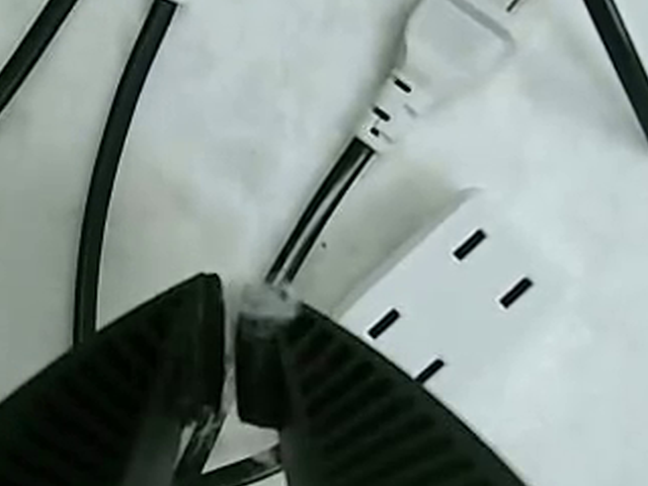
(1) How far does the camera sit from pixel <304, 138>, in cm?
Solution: Seen from the camera, pixel <304, 138> lies at a depth of 19.5 cm.
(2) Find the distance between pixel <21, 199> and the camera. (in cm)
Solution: Measured from the camera, pixel <21, 199> is 20.0 cm away.
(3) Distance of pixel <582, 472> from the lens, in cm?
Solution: From the lens, pixel <582, 472> is about 18.5 cm away.
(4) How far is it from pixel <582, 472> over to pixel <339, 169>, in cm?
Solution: Taking depth into account, pixel <582, 472> and pixel <339, 169> are 7.5 cm apart.
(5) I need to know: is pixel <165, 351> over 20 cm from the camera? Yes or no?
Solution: no
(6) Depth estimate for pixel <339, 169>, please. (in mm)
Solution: From the lens, pixel <339, 169> is about 190 mm away.
